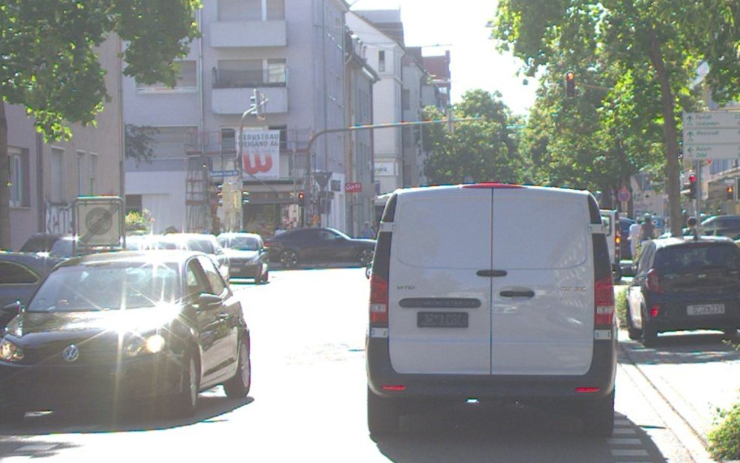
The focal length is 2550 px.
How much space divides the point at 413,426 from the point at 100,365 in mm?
4051

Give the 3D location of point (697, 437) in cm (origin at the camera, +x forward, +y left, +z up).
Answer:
(1907, -246, -153)

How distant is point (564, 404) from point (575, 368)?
105 centimetres

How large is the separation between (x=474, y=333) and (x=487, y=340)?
0.11m

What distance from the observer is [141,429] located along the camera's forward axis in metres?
20.2

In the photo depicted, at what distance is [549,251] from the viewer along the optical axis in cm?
1814

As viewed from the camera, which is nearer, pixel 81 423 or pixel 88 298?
pixel 81 423

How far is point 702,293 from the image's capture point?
3458 cm

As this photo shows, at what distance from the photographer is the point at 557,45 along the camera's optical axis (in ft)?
142

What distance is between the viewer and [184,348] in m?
22.0

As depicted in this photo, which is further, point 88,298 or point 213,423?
point 88,298

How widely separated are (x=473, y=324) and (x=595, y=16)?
71.1 feet

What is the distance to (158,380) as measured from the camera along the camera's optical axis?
2168cm

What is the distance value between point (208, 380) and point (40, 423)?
1.52 metres

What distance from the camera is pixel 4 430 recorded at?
20.7 meters

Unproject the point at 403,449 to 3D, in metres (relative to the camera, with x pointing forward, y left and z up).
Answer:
(17.94, -0.23, -1.53)

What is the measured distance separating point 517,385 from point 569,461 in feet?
3.73

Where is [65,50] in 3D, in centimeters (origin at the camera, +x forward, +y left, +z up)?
(3647, 433, 255)

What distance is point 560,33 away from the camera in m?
40.1

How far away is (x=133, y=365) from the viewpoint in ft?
70.9
